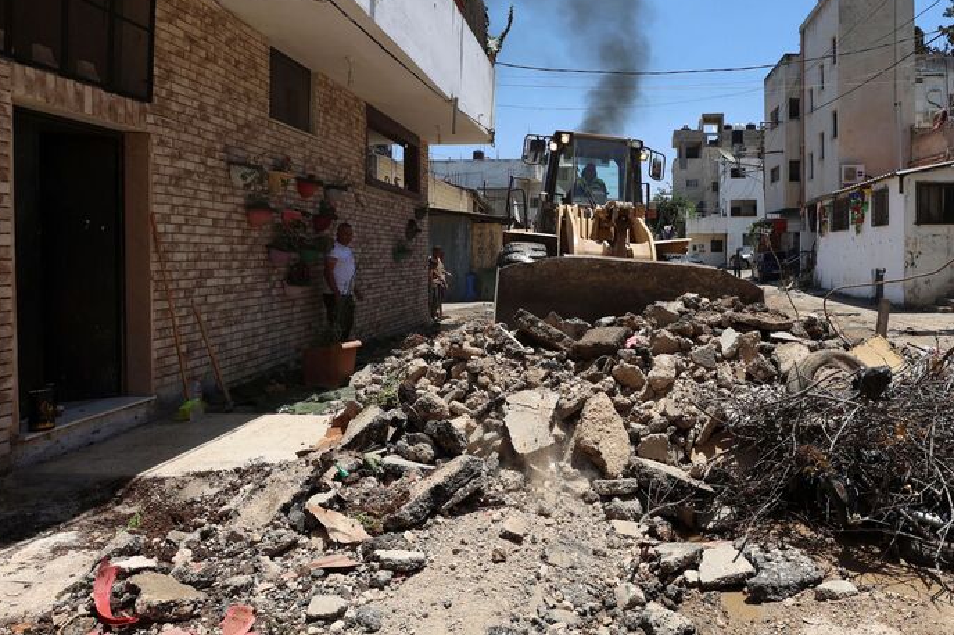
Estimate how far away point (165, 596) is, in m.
2.916
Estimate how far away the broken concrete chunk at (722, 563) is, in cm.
337.3
